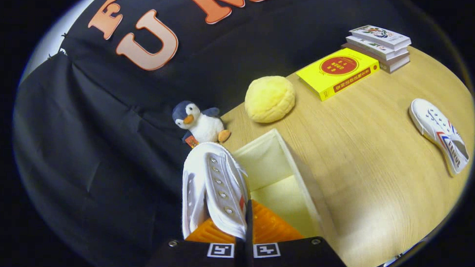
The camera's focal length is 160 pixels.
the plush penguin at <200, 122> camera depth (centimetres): 54
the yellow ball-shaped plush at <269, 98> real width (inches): 6
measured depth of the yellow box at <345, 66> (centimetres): 39
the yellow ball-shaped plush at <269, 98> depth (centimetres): 42
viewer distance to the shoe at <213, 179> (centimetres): 13
